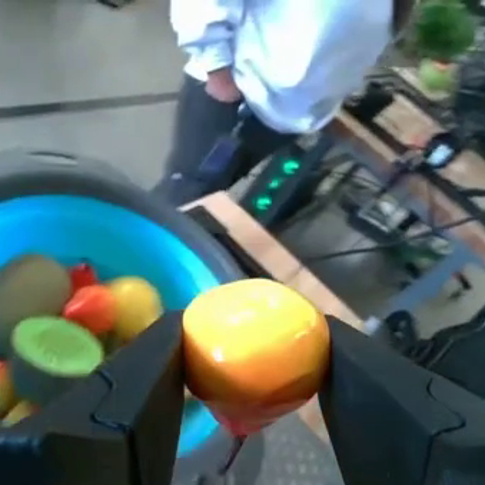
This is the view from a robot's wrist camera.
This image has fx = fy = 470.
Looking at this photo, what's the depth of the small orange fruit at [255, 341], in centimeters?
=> 8.6
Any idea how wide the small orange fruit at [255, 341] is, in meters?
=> 0.030
